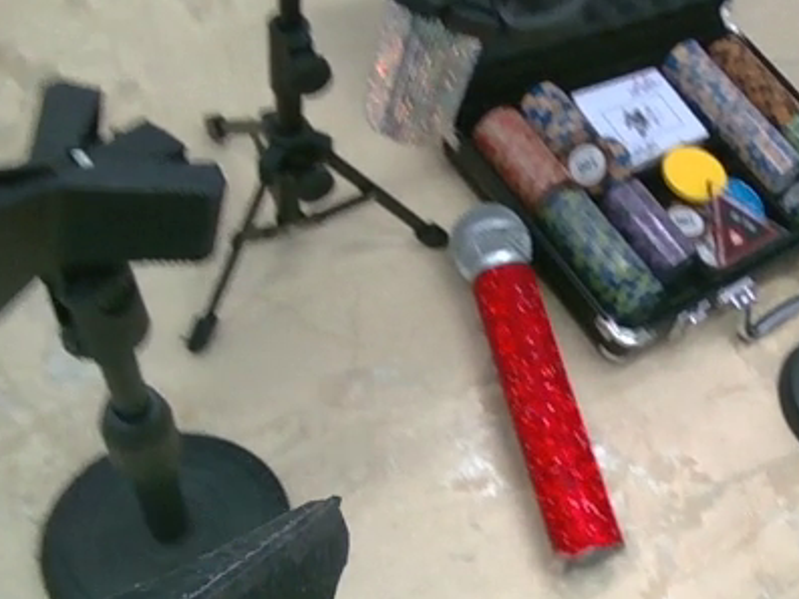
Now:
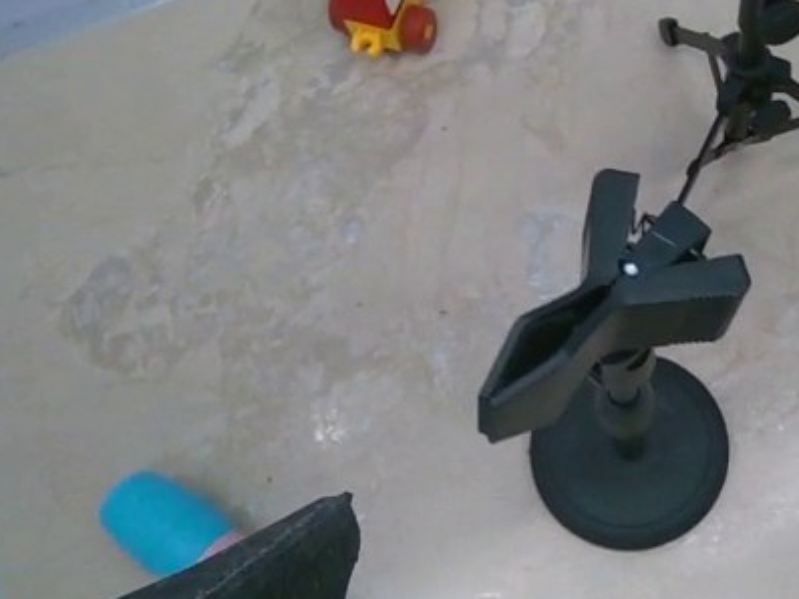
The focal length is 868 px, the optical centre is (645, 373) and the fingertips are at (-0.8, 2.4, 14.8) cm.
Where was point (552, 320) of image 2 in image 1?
out of view
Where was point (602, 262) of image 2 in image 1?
[48, 150]
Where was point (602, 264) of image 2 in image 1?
[48, 151]
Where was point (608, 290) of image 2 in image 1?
[49, 171]
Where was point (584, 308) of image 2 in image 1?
[11, 179]
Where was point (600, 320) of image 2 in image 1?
[35, 194]
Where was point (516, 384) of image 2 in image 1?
out of view
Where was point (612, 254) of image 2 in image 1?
[60, 143]
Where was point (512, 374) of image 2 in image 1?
out of view
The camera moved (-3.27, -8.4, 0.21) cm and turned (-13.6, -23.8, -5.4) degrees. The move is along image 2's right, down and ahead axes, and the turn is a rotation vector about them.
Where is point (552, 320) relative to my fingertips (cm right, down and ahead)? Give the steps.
In image 1: out of view, so can't triangulate
Estimated depth ~ 21.3 cm
Right of the camera = (x - centre x) * depth / focal length = (552 - 645) * 21.3 / 868 = -2.3 cm
Down from the camera = (y - centre y) * depth / focal length = (320 - 373) * 21.3 / 868 = -1.3 cm
Offset = (right, down, depth) - fingertips = (-2.3, -1.3, 21.3) - (-0.8, 2.4, 14.8) = (-1.5, -3.7, 6.5) cm
Between the fingers? no
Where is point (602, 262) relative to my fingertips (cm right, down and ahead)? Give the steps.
In image 1: (48, 150)
Lens distortion: small
With the camera's turn undone = (48, 150) rotated by (13.6, 23.8, 5.4) degrees = (481, -67)
Shift in y = -67 - 262 = -329 px
Pixels from centre = -67 - 373 = -440 px
Depth = (focal length * move down - pixels from centre * move ahead) / shift = (868 * (-8.4) - (-440) * 0.21) / (-329) = (-7291.2 - (-92.4)) / (-329) = -7198.8 / (-329) = 21.9 cm
Right of the camera = (x - centre x) * depth / focal length = (602 - 645) * 21.9 / 868 = -1.1 cm
Down from the camera = (y - centre y) * depth / focal length = (262 - 373) * 21.9 / 868 = -2.8 cm
Offset = (right, down, depth) - fingertips = (-1.1, -2.8, 21.9) - (-0.8, 2.4, 14.8) = (-0.3, -5.2, 7.1) cm
Between the fingers? no
